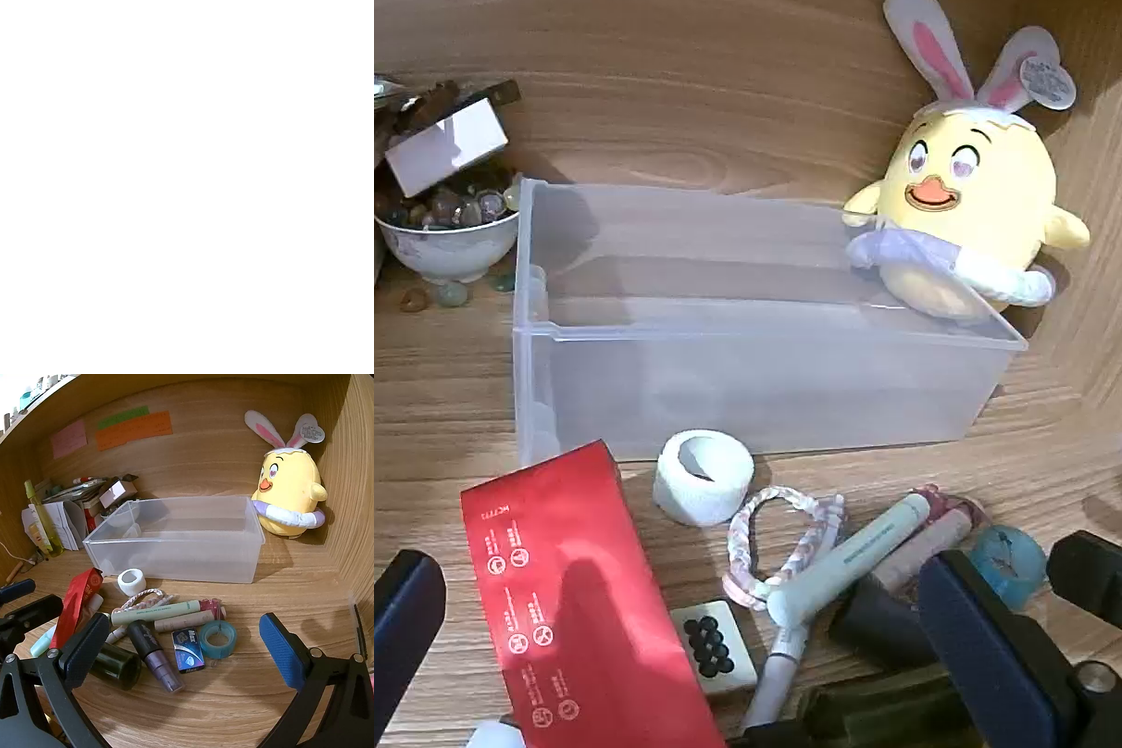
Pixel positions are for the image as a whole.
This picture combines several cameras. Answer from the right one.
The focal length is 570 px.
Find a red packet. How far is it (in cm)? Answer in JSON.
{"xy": [589, 648], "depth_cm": 15.1}
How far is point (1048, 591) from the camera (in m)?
0.228
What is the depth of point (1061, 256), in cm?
39.5
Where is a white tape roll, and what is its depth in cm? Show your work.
Location: (705, 476)
Opposite edges: (686, 524), (716, 431)
Size in pixels = √((716 - 686)² + (524 - 431)²) = 98 px
True size ≈ 4.2 cm
Distance = focal length × true size / size in pixels = 570 × 4.2 / 98 = 24.4 cm
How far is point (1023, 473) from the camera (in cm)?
29.9
